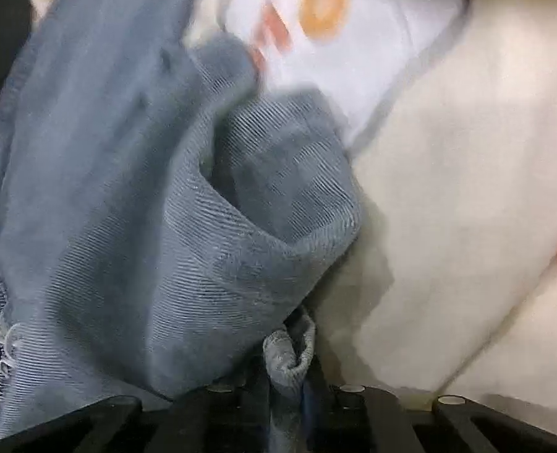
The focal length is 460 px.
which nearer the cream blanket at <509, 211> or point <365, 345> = cream blanket at <509, 211>
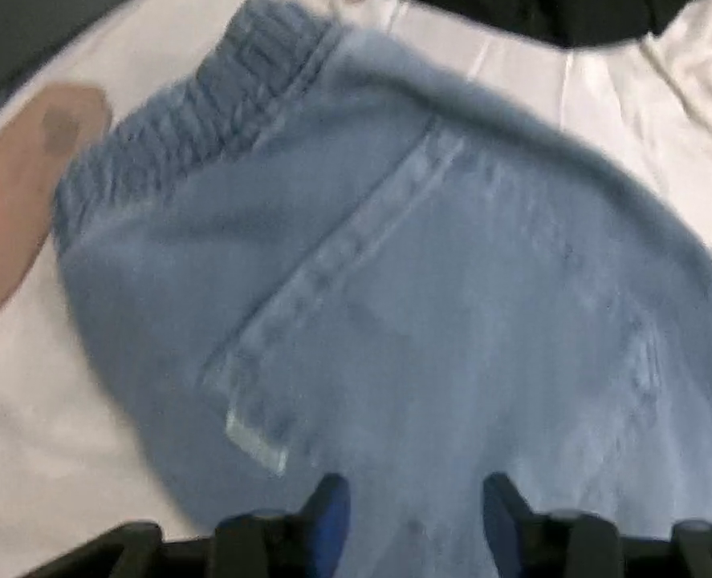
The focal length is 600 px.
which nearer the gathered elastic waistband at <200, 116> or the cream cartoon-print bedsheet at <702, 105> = gathered elastic waistband
